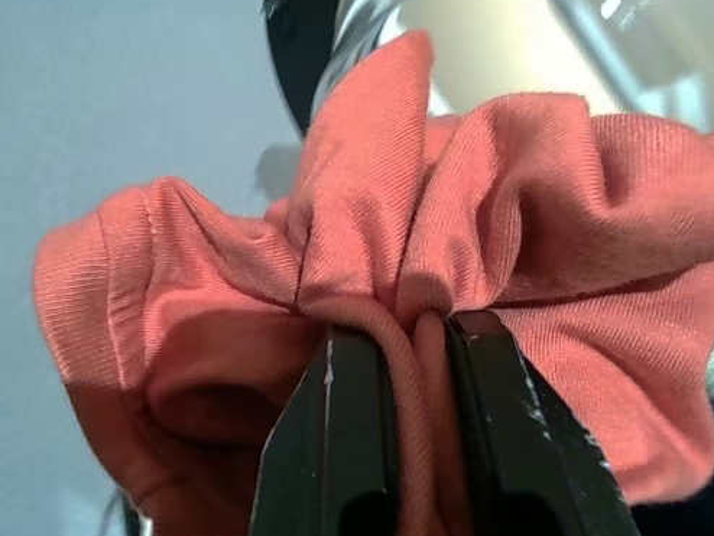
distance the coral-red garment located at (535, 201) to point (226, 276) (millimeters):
61
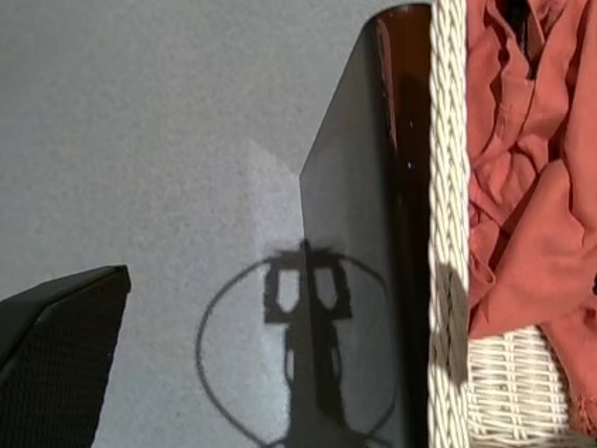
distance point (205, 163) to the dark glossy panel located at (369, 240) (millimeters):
367
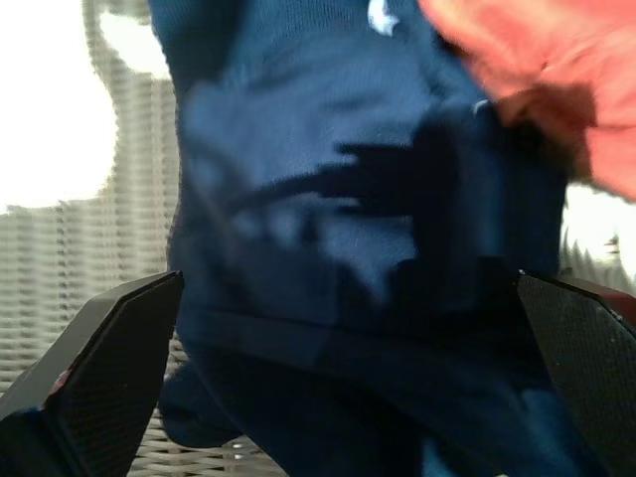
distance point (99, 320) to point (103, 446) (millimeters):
22
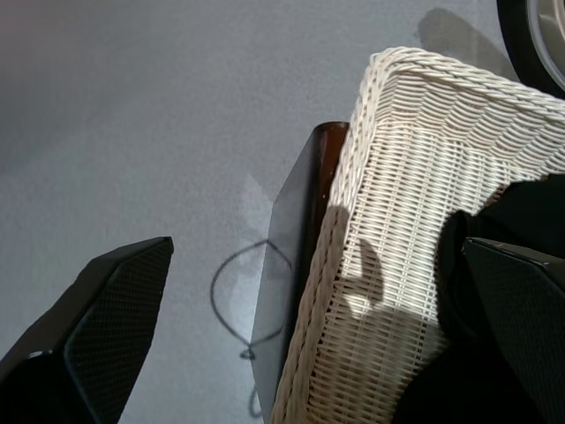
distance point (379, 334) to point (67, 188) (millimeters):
660
